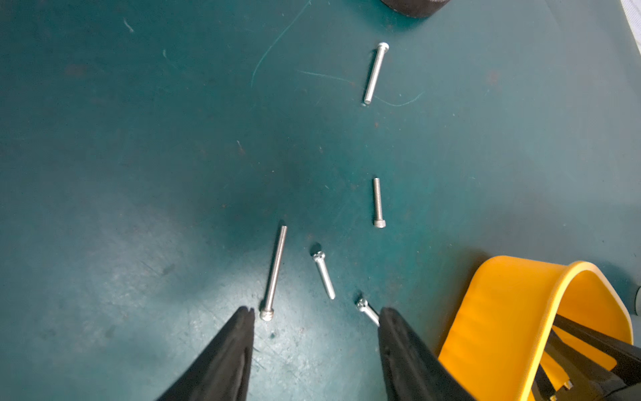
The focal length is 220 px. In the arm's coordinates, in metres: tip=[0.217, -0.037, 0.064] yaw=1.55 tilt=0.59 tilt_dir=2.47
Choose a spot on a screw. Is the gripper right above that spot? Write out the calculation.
Screw: pixel (381, 49)
Spot straight below the gripper: (286, 277)
Error right in the picture ≈ 0.071 m
Error up in the picture ≈ 0.151 m
Picture right, in the arm's axes = (cos(yaw), sin(yaw)) = (cos(1.55), sin(1.55)) = (0.021, 1.000)
Picture up, in the arm's axes = (-sin(yaw), cos(yaw)) = (-1.000, 0.021)
Move = error right × picture right + error up × picture up = 0.071 × (0.021, 1.000) + 0.151 × (-1.000, 0.021) = (-0.150, 0.074) m
New position = tip + move = (0.217, -0.037) + (-0.150, 0.074) = (0.067, 0.037) m
Length of the move = √((-0.150)² + 0.074²) = 0.167 m
Lined up (within 0.02 m)? 0.167 ≥ 0.02, so no
